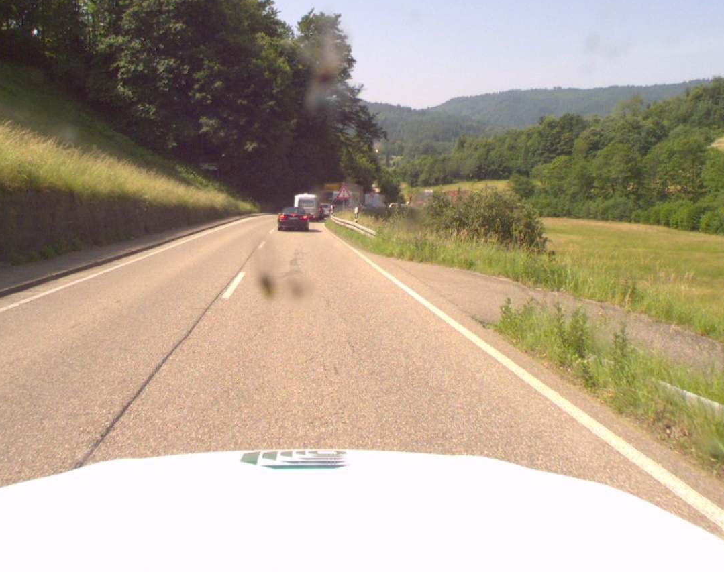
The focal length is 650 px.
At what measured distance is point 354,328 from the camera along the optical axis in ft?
26.6

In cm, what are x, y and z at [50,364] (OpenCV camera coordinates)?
(-300, 75, 606)

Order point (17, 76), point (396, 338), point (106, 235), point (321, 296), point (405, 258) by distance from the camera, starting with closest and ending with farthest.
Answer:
point (396, 338) → point (321, 296) → point (405, 258) → point (106, 235) → point (17, 76)

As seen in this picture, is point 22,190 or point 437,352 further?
point 22,190

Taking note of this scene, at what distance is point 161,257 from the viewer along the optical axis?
17.9 meters

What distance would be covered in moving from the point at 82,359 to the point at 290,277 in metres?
7.39

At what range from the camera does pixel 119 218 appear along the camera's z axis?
23712 mm

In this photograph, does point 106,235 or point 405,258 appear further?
point 106,235

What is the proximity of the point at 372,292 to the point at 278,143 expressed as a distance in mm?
63810

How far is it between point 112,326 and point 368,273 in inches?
283

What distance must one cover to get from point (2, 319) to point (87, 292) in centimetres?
272

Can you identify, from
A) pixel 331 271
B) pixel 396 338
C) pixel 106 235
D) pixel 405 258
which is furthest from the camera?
pixel 106 235

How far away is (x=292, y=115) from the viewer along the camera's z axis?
71169 millimetres

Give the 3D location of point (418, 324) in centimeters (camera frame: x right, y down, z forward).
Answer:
(66, 45, 842)

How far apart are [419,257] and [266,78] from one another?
54.7m

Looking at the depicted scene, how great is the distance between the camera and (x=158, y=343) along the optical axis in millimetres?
6934

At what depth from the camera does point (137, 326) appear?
312 inches

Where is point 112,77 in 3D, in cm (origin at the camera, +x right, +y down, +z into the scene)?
(-2837, -2313, 6864)

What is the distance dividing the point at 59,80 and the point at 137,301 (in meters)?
72.1

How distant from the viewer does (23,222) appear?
14.9m

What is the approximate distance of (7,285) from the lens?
10939mm

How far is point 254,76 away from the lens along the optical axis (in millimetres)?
69072

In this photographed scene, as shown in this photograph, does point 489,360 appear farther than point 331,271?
No
